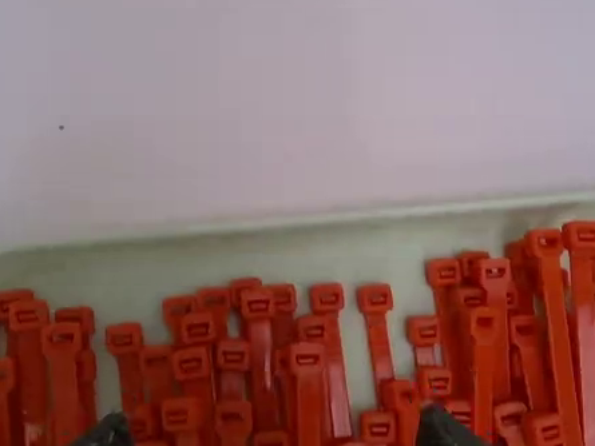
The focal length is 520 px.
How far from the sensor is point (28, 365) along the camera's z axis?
12.9cm

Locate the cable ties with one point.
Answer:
(262, 383)

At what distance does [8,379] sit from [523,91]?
18.3cm

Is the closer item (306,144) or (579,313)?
(579,313)

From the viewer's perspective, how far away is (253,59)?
0.175m

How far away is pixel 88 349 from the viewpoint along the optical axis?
0.136 m

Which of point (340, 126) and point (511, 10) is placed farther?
point (511, 10)

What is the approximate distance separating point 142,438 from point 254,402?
3.0 cm

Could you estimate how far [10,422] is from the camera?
0.406 feet

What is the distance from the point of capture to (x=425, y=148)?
0.174m

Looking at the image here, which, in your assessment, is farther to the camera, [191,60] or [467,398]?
[191,60]

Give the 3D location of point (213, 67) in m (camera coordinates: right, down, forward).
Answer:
(-0.028, -0.051, 0.172)

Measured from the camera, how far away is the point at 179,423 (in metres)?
0.127

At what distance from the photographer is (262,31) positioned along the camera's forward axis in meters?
0.179

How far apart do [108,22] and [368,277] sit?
0.389 ft

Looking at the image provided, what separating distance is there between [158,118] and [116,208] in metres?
0.032

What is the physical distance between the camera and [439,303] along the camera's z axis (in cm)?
15.5

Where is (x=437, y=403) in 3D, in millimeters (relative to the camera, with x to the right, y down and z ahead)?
(39, 51, 145)
